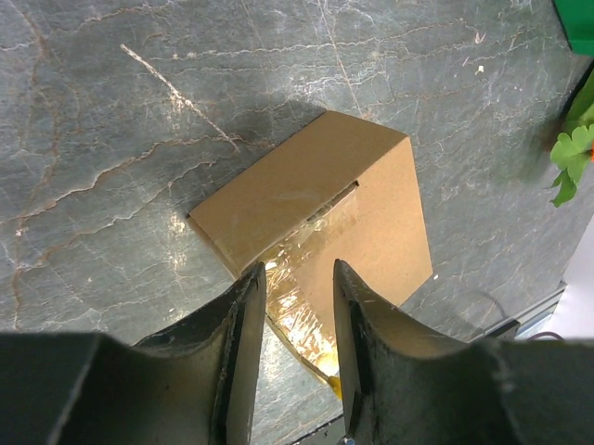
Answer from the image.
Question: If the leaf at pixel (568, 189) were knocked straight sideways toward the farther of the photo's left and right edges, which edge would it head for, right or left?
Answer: Left

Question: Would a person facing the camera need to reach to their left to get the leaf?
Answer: Yes

